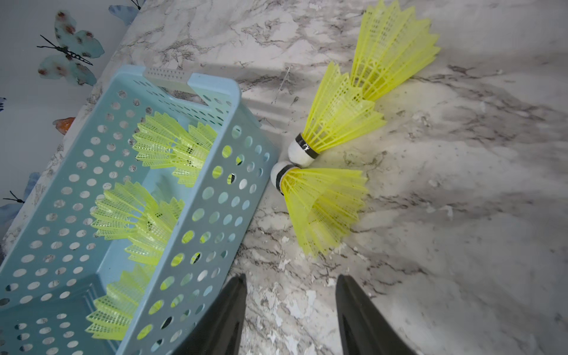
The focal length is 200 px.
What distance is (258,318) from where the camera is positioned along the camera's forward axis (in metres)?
0.17

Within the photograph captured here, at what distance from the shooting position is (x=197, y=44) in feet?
1.09

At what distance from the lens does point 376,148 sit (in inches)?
6.69

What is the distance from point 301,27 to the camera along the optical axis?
0.25 meters

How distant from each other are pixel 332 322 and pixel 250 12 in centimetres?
37.4

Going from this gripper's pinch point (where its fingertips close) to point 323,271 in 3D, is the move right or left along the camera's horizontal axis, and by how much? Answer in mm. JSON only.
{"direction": "right", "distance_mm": 30}

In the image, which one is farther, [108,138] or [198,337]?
[108,138]

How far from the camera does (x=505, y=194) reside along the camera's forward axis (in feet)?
0.42

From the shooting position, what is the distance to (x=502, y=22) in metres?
0.16

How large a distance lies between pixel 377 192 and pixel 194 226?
139mm

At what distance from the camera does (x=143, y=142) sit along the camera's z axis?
215 millimetres

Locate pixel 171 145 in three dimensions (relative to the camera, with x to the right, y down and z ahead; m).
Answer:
(-0.128, -0.032, 0.224)

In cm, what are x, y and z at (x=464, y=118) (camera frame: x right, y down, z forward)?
(13.6, -4.1, 15.0)

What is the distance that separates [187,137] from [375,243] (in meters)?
0.21

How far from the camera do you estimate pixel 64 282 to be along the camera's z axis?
9.45 inches

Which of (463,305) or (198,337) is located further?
(463,305)

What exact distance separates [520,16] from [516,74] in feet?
0.16

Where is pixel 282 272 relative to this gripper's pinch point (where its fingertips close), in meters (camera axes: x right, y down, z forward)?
(-0.003, 0.027, 0.077)

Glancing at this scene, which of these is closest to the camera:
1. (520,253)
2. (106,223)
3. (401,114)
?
(520,253)

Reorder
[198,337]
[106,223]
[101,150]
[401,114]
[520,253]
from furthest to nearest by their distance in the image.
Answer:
[101,150]
[106,223]
[401,114]
[520,253]
[198,337]

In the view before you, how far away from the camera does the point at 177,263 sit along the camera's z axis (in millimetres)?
132

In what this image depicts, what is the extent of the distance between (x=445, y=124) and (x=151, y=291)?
229 millimetres

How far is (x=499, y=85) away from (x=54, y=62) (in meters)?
0.79

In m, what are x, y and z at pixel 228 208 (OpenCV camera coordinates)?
(-0.045, 0.024, 0.158)

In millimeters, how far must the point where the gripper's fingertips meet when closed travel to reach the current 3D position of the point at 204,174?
78

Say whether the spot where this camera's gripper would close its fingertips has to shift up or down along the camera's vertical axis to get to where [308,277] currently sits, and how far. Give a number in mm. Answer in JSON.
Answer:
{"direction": "down", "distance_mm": 26}

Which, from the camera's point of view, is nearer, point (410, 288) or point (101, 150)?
point (410, 288)
